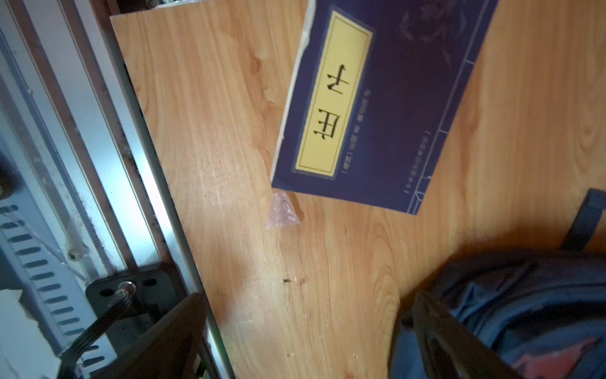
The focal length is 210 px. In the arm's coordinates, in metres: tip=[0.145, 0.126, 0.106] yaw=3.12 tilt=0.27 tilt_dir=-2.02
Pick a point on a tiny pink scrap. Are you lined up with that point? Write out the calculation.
Tiny pink scrap: at (283, 212)
Where the gripper would land: (292, 218)
Offset right in the image ≈ -0.007 m
Offset up in the image ≈ 0.007 m
Image right, in the arm's axes = (cos(yaw), sin(yaw)) = (cos(3.12), sin(3.12)) = (-1.000, 0.022)
Image up, in the arm's axes = (-sin(yaw), cos(yaw)) = (-0.022, -1.000)
Move = offset right × image right + offset up × image up = -0.007 × (-1.000, 0.022) + 0.007 × (-0.022, -1.000) = (0.007, -0.007) m
Target = tip + move = (0.145, 0.126) + (0.007, -0.007) = (0.152, 0.119) m
Length of the move = √(0.007² + (-0.007)²) = 0.010 m
Lined up (within 0.02 m)? 0.010 < 0.02, so yes
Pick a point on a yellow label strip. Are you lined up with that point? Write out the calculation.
Yellow label strip: at (335, 95)
Where the gripper would land: (292, 218)
Offset right in the image ≈ 0.029 m
Offset up in the image ≈ 0.093 m
Image right, in the arm's axes = (cos(yaw), sin(yaw)) = (cos(3.12), sin(3.12)) = (-1.000, 0.022)
Image up, in the arm's axes = (-sin(yaw), cos(yaw)) = (-0.022, -1.000)
Move = offset right × image right + offset up × image up = 0.029 × (-1.000, 0.022) + 0.093 × (-0.022, -1.000) = (-0.031, -0.092) m
Target = tip + move = (0.145, 0.126) + (-0.031, -0.092) = (0.114, 0.034) m
Length of the move = √((-0.031)² + (-0.092)²) = 0.097 m
Lined up (within 0.02 m)? 0.097 ≥ 0.02, so no
